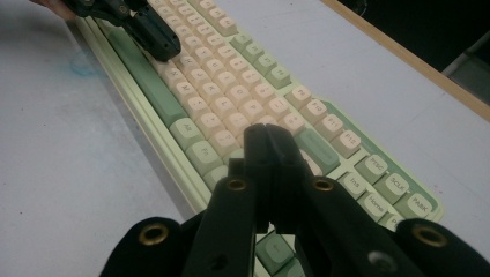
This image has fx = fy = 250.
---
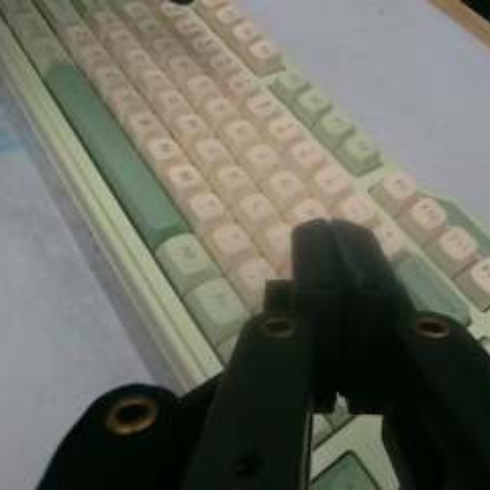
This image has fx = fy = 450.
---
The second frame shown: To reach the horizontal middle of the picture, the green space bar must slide right.
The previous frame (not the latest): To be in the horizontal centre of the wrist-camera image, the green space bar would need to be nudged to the right.
